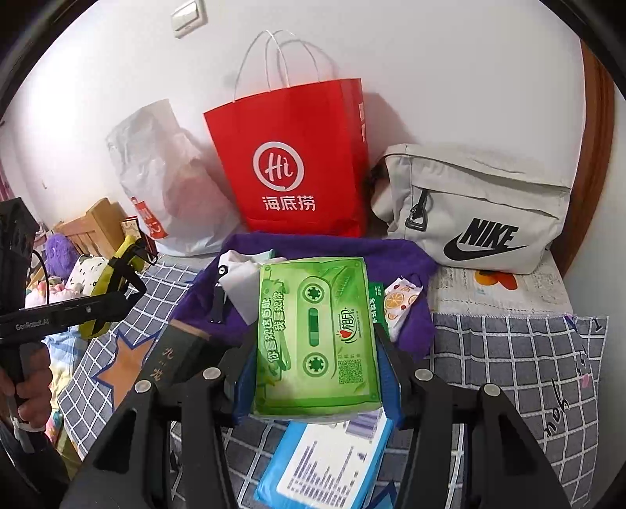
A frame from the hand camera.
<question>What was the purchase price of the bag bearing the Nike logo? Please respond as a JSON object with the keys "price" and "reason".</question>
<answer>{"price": null, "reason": "The purchase price cannot be determined from the photo."}</answer>
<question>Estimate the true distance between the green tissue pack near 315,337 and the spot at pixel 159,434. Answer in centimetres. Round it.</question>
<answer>Around 7 centimetres.</answer>
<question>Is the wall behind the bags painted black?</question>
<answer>No, it is white.</answer>
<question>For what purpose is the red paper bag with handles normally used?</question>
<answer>It is normally used for carrying purchased goods or other items.</answer>
